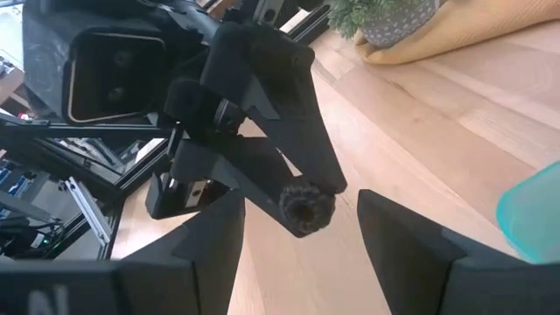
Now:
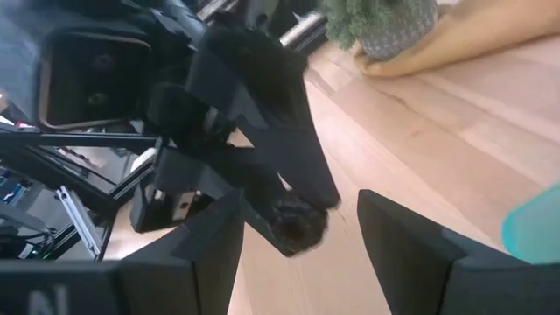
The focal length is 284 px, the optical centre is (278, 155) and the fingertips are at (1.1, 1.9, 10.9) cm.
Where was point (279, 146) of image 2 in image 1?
[291, 136]
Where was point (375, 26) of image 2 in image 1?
[377, 14]
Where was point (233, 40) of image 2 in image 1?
[244, 36]
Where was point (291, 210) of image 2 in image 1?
[301, 194]
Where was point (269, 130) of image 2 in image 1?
[279, 120]
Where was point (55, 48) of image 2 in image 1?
[80, 48]
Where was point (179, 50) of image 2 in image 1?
[192, 45]
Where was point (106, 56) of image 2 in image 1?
[124, 53]
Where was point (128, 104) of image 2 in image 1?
[144, 98]
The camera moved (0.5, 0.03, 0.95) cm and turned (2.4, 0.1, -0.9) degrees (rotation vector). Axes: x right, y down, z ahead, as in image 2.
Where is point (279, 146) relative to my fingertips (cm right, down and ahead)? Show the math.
Same point in image 1: (291, 136)
Lens distortion: small
With the camera's turn undone = (291, 136) rotated by (-2.4, -0.1, 0.9) degrees = (291, 148)
Shift in x = 291 − 279 = 12 px
Pixels from centre = 291 − 278 = 13 px
Depth = (focal length × move right − pixels from centre × move ahead) / shift = (284 × 0.5 − 13 × 0.95) / 12 = (142 − 12.35) / 12 = 129.65 / 12 = 10.8 cm
Right of the camera = (x − centre x) × depth / focal length = (279 − 278) × 10.8 / 284 = 0.0 cm
Down from the camera = (y − centre y) × depth / focal length = (146 − 155) × 10.8 / 284 = -0.3 cm
Offset = (right, down, depth) − fingertips = (0.0, -0.3, 10.8) − (1.1, 1.9, 10.9) = (-1.1, -2.2, -0.1) cm
Would closing now pinch that exact spot? no
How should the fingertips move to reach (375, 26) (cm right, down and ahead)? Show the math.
Same point in image 1: (377, 14)
Lens distortion: small
With the camera's turn undone = (377, 14) rotated by (-2.4, -0.1, 0.9) degrees = (377, 30)
Shift in y = 30 − 26 = 4 px, too small to triangulate
Depth by eye ≈ 30.4 cm
Right of the camera = (x − centre x) × depth / focal length = (375 − 278) × 30.4 / 284 = 10.4 cm
Down from the camera = (y − centre y) × depth / focal length = (26 − 155) × 30.4 / 284 = -13.8 cm
Offset = (right, down, depth) − fingertips = (10.4, -13.8, 30.4) − (1.1, 1.9, 10.9) = (9.3, -15.7, 19.5) cm
Would closing now pinch that exact spot? no
